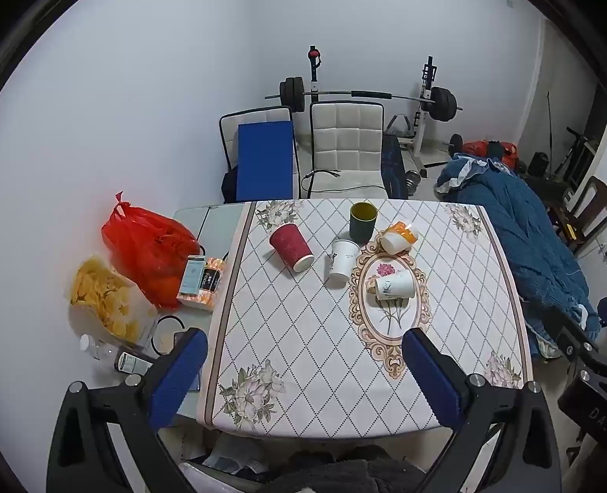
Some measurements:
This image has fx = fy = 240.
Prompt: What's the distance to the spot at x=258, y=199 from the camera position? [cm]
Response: The spot at x=258, y=199 sits about 121 cm away.

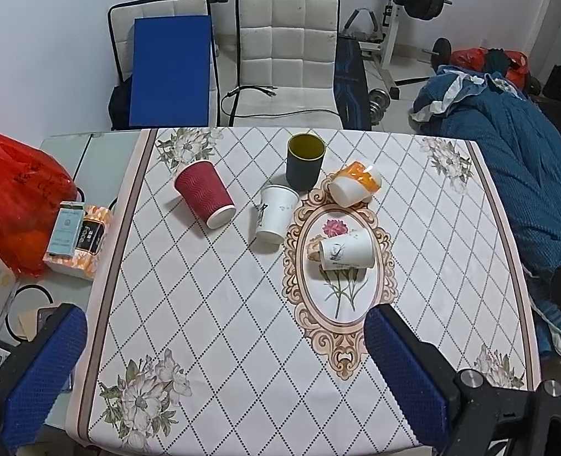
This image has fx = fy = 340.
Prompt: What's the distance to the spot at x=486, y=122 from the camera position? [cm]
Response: The spot at x=486, y=122 sits about 153 cm away.

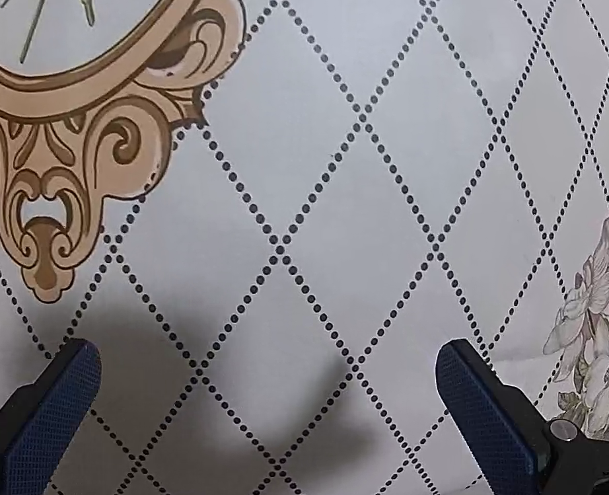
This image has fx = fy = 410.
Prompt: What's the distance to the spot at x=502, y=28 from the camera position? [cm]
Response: The spot at x=502, y=28 sits about 17 cm away.

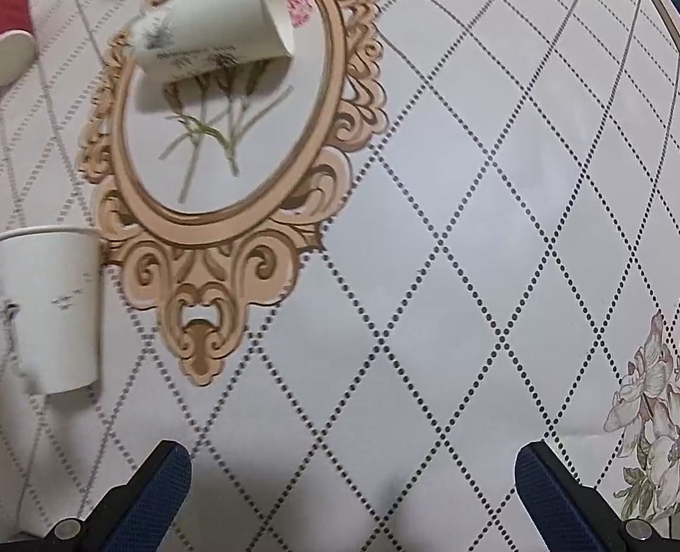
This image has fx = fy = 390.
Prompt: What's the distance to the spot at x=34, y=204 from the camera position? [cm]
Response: The spot at x=34, y=204 sits about 24 cm away.

